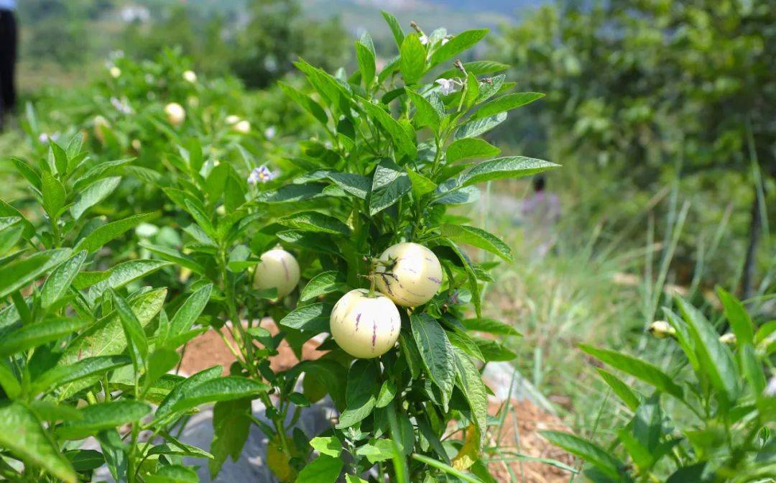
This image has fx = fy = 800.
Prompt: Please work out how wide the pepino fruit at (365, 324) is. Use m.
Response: It's about 0.074 meters across.

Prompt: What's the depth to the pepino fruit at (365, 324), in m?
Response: Somewhere near 0.821 meters.

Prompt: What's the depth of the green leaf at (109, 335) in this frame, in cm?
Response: The camera is 80.7 centimeters from the green leaf at (109, 335).

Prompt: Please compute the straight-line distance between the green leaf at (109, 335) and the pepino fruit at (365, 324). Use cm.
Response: Estimated: 25.6 centimeters.

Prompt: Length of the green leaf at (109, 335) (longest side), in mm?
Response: 144 millimeters end to end.

